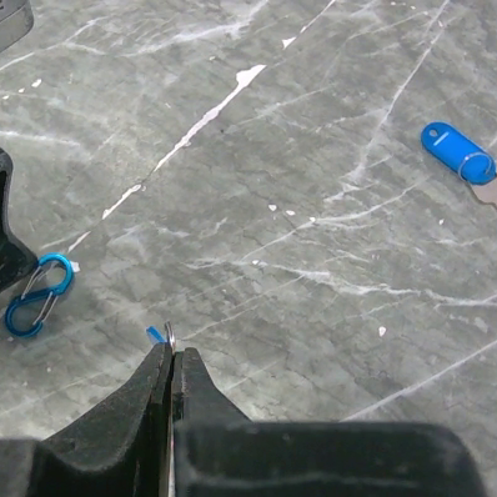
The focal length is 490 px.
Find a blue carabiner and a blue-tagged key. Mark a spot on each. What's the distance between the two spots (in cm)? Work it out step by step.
Blue carabiner: at (49, 261), depth ≈ 28.6 cm
Blue-tagged key: at (445, 142), depth ≈ 29.0 cm
Offset in the image plane ≈ 24.4 cm
Depth offset = 29.0 − 28.6 = 0.4 cm
Straight-line distance = √(offset in the image plane² + depth offset²) = √(24.4² + 0.4²) = 24.4 cm
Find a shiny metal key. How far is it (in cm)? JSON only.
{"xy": [495, 194], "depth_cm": 28.4}
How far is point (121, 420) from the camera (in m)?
0.088
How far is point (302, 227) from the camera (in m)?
0.286
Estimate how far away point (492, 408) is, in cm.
25.7
